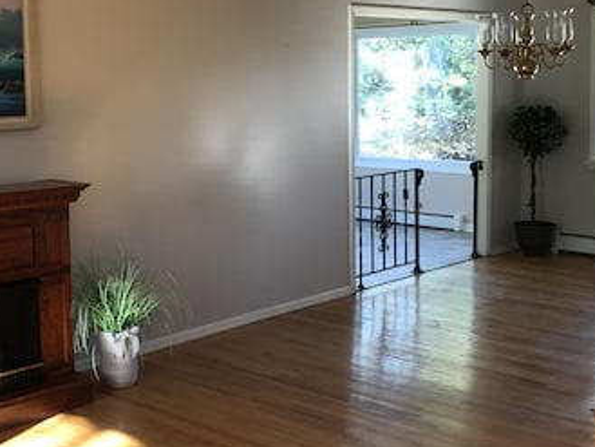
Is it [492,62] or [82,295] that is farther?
[492,62]

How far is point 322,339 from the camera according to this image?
565cm

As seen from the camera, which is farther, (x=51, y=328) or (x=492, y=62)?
(x=492, y=62)

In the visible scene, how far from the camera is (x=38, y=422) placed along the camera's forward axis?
4.36 meters

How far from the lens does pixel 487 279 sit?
7.23 metres

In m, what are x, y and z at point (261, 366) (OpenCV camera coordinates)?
(-0.20, 0.78, 5.14)

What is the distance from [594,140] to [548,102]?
53 centimetres

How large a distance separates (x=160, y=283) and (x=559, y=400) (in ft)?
7.57

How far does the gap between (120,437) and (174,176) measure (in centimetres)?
178

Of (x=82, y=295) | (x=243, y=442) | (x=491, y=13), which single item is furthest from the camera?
(x=491, y=13)

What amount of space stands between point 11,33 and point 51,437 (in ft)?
6.40

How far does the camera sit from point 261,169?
5.99m

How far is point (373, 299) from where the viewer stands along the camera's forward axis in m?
6.63

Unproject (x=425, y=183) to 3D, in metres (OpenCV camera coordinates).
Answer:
(1.36, -0.43, 9.90)

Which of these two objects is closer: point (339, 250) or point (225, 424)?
point (225, 424)

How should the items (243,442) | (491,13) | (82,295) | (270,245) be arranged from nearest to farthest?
(243,442), (82,295), (270,245), (491,13)

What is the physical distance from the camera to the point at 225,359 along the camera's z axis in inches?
208

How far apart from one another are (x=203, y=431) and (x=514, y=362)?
1.88 metres

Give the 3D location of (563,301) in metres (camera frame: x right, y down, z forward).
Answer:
(1.85, 0.54, 6.55)

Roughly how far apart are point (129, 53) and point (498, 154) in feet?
13.2

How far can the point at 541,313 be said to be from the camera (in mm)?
6210

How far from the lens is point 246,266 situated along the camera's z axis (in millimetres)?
5995

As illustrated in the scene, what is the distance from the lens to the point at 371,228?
8522 millimetres
